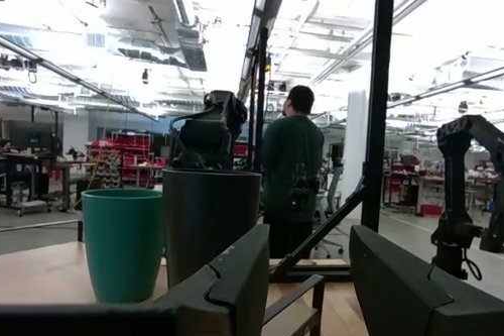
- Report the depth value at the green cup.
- Its depth is about 290mm.
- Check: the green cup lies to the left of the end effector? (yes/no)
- yes
